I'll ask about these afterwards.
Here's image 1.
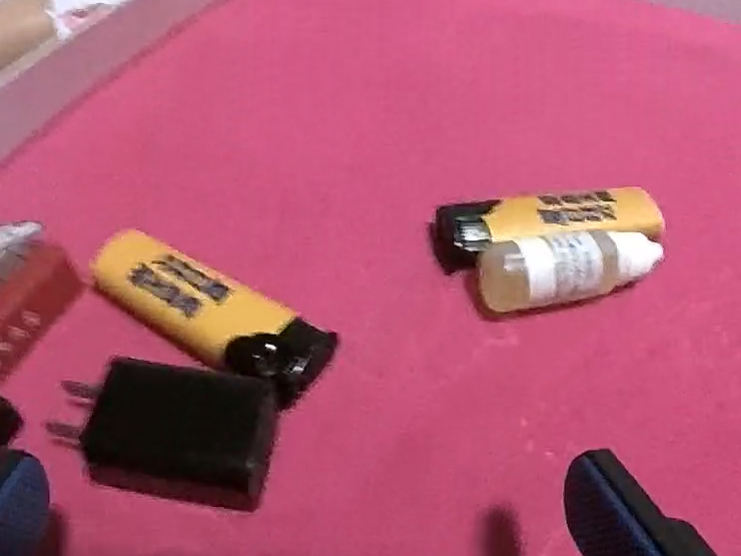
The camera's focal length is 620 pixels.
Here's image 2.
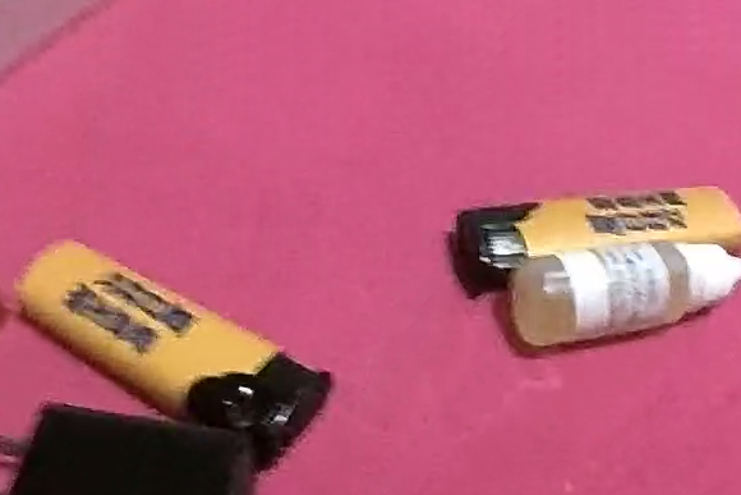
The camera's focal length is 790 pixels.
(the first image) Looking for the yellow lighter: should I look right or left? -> left
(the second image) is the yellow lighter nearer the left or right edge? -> left
